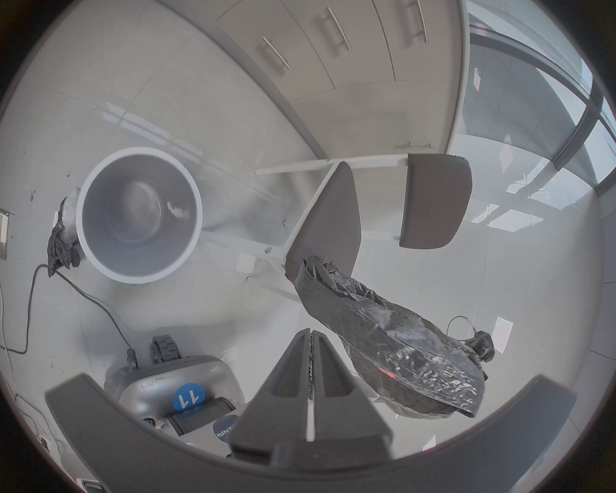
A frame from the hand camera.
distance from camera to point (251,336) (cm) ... 84
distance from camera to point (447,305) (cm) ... 79
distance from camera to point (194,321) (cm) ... 54
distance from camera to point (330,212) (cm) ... 36
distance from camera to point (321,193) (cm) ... 37
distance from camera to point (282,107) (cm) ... 67
